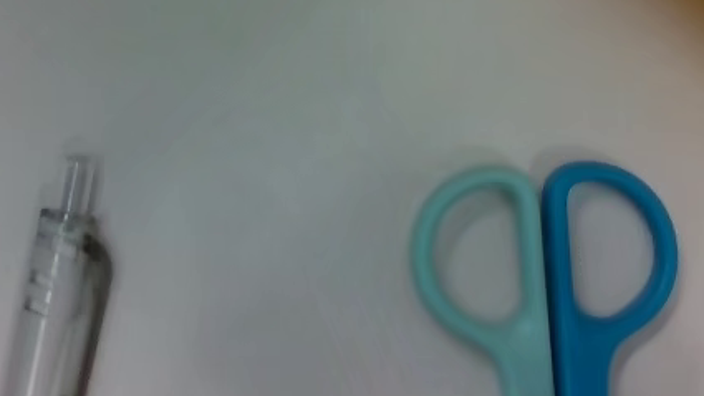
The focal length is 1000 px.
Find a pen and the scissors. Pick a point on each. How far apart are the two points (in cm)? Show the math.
Pen: at (55, 323), depth ≈ 19.3 cm
Scissors: at (540, 270), depth ≈ 19.8 cm
Offset across the image ≈ 9.4 cm
Depth offset = 19.8 − 19.3 = 0.5 cm
Straight-line distance = √(offset across the image² + depth offset²) = √(9.4² + 0.5²) = 9.4 cm
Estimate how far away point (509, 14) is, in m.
0.211
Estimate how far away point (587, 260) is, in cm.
20.2
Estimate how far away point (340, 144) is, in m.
0.206
